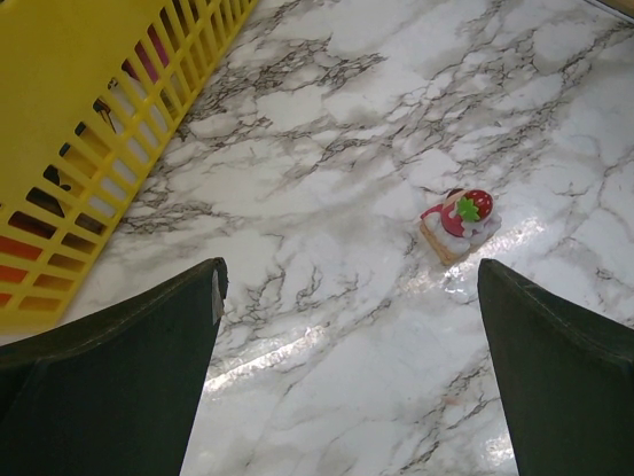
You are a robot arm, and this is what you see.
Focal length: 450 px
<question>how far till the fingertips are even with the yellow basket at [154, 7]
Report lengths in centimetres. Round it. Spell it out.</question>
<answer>nineteen centimetres</answer>
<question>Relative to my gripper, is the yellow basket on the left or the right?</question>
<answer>left</answer>
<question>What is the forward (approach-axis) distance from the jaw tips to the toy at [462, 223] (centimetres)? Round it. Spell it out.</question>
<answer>eleven centimetres</answer>
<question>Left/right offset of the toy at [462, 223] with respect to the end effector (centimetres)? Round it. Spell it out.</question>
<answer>right seven centimetres</answer>
